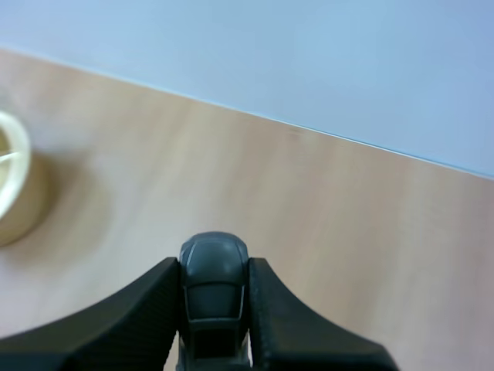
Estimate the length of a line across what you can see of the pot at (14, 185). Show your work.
True size ≈ 12.8 cm
Opposite edges: (24, 127), (24, 235)
Size in pixels = 235 − 127 = 108 px
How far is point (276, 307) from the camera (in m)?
0.075
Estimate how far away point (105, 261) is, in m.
0.330
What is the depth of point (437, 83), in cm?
24.3
